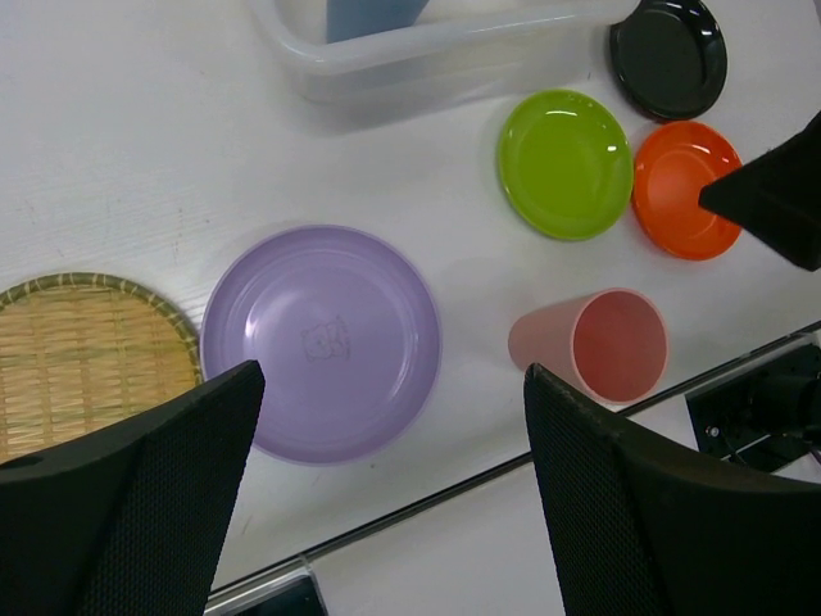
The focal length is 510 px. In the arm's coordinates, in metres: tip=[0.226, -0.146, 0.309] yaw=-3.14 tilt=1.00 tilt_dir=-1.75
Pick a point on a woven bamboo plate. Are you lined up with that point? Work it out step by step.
Woven bamboo plate: pixel (95, 349)
Going straight down, the gripper lands at: (308, 363)
Error right in the picture ≈ -0.163 m
Error up in the picture ≈ 0.008 m
Picture right, in the arm's axes = (cos(yaw), sin(yaw)) = (cos(-3.14), sin(-3.14)) = (-1.000, -0.002)
Picture up, in the arm's axes = (-sin(yaw), cos(yaw)) = (0.002, -1.000)
Move = error right × picture right + error up × picture up = -0.163 × (-1.000, -0.002) + 0.008 × (0.002, -1.000) = (0.163, -0.008) m
Goal = tip + move = (0.226, -0.146) + (0.163, -0.008) = (0.389, -0.154) m
Length of the move = √(0.163² + (-0.008)²) = 0.163 m
Lined up (within 0.02 m)? 0.163 ≥ 0.02, so no
